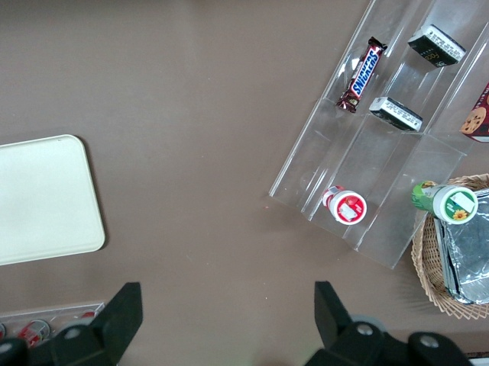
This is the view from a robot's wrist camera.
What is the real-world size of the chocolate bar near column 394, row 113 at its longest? 84 millimetres
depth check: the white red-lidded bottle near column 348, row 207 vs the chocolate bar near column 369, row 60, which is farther The chocolate bar
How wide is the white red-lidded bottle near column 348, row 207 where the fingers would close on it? 47 millimetres
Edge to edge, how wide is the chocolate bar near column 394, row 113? 32 millimetres
